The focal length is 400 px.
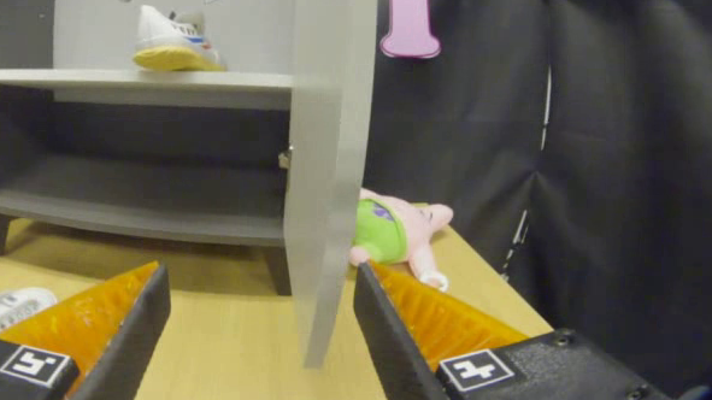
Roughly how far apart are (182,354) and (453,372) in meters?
0.391

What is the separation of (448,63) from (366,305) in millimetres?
878

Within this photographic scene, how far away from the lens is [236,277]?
540mm

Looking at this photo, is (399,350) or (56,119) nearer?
(399,350)

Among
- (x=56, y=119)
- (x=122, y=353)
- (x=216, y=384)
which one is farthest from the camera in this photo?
(x=56, y=119)

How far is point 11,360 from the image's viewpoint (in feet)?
0.188

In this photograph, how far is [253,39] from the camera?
0.602 m

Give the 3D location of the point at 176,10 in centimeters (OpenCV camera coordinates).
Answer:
(-30.7, -37.4, 54.7)

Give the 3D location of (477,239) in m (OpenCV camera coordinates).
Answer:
(0.367, 0.145, 1.121)

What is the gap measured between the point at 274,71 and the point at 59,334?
63.5 cm

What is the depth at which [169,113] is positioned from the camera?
61.8cm

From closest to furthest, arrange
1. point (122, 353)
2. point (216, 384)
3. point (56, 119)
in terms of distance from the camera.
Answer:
1. point (122, 353)
2. point (216, 384)
3. point (56, 119)

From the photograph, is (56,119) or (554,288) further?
(554,288)

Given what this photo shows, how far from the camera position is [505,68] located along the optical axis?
35.68 inches

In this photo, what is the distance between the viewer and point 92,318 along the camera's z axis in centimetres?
9.6

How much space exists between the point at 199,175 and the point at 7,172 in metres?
0.332

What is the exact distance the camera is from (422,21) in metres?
0.820

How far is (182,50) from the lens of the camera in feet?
1.103

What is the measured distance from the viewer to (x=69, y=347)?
79 mm

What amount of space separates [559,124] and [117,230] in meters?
1.023

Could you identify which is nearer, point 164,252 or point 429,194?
point 164,252

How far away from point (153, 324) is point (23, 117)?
2.015ft

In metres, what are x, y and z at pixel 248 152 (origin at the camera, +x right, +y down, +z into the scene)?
(-0.195, -0.097, 0.683)
